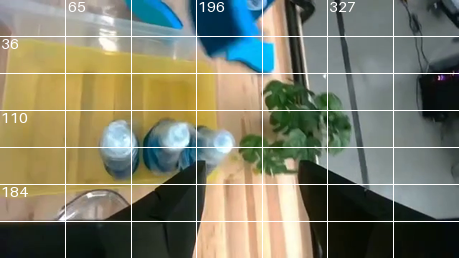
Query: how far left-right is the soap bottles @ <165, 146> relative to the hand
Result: 7.9 cm to the left
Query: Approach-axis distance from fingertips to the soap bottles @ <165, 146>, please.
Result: roughly 11.4 cm
